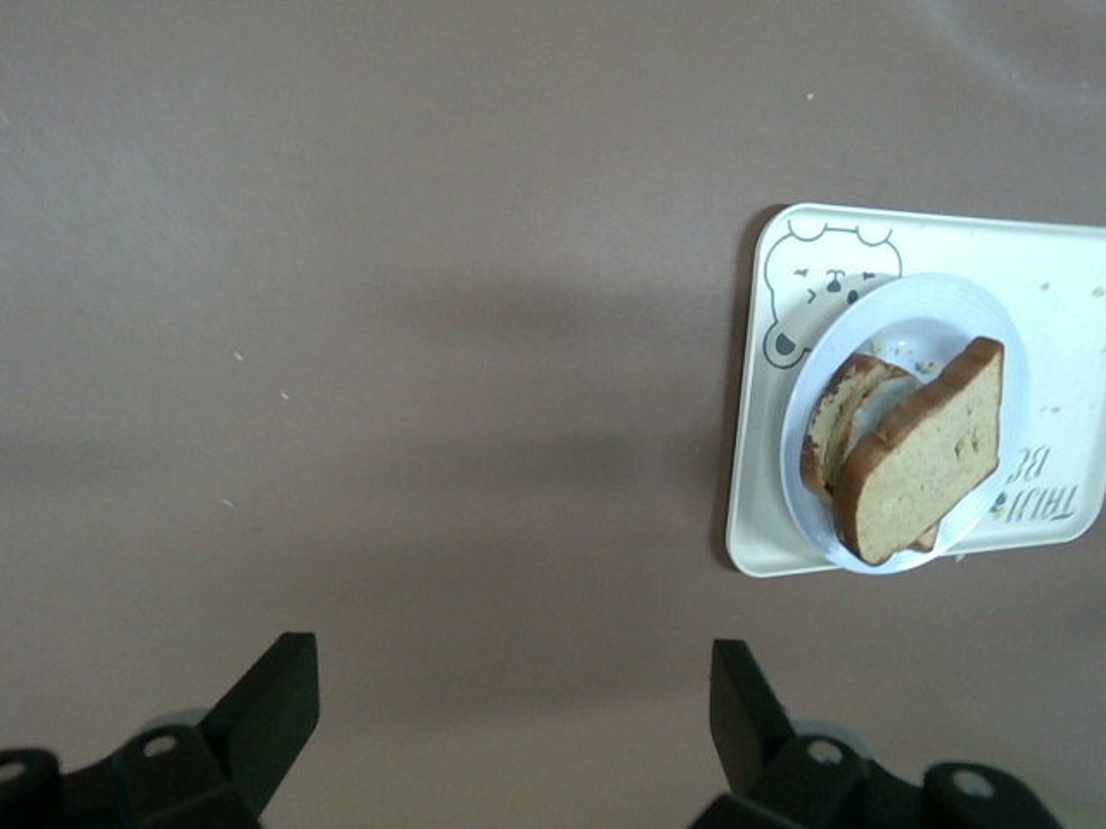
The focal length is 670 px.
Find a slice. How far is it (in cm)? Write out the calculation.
Position in the image: (930, 449)
Edge pixels: (839, 535), (1001, 387)
Size in pixels = √((1001 − 839)² + (535 − 387)²) = 219 px
Actual size ≈ 14.5 cm
Depth = focal length × actual size ÷ size in pixels = 670 × 14.5 ÷ 219 = 44.4 cm
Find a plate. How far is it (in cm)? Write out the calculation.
Position in the image: (916, 320)
Edge pixels: (834, 563), (974, 283)
Size in pixels = √((974 − 834)² + (563 − 283)²) = 313 px
Actual size ≈ 22.8 cm
Depth = focal length × actual size ÷ size in pixels = 670 × 22.8 ÷ 313 = 48.8 cm
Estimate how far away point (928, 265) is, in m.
0.491
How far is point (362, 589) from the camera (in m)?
0.418
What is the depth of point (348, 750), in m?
0.439
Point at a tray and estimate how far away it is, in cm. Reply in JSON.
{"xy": [823, 254], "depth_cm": 46.2}
